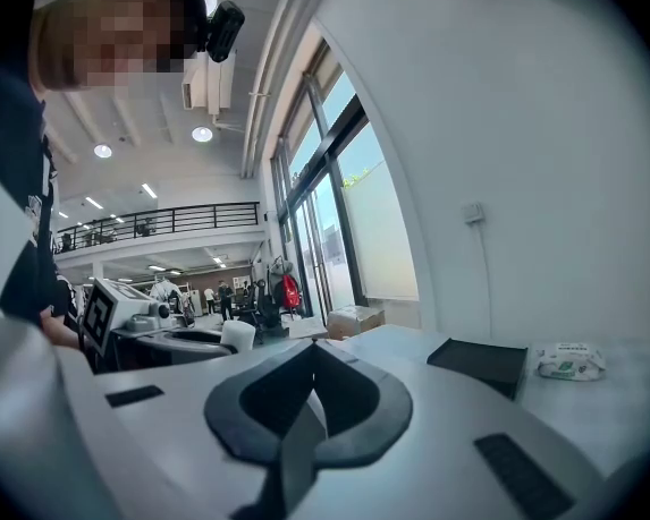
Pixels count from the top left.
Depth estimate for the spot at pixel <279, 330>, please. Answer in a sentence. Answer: The estimated depth of the spot at pixel <279, 330> from the camera is 3.12m.
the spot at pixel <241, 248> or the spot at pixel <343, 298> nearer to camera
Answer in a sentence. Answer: Of the spot at pixel <241, 248> and the spot at pixel <343, 298>, the camera is closer to the spot at pixel <343, 298>.
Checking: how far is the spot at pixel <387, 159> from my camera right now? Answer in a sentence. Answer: Relative to the camera, the spot at pixel <387, 159> sits at a depth of 0.95m.
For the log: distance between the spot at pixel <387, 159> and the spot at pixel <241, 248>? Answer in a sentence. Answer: The distance of the spot at pixel <387, 159> from the spot at pixel <241, 248> is about 4.91m.
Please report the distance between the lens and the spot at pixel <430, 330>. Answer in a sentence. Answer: The spot at pixel <430, 330> appears at a camera distance of 0.85m.
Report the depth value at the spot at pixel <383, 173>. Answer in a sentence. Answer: From the viewpoint of this photo, the spot at pixel <383, 173> is 1.39m away.
